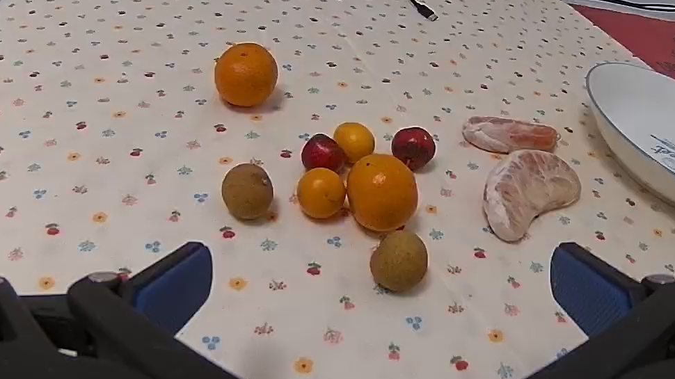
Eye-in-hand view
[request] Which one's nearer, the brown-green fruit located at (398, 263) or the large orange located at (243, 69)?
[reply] The brown-green fruit.
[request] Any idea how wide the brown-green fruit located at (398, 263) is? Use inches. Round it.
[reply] 1 in.
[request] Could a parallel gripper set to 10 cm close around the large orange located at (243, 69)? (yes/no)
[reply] Yes.
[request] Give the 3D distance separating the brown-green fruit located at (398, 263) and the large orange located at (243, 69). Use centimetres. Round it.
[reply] 16 cm.
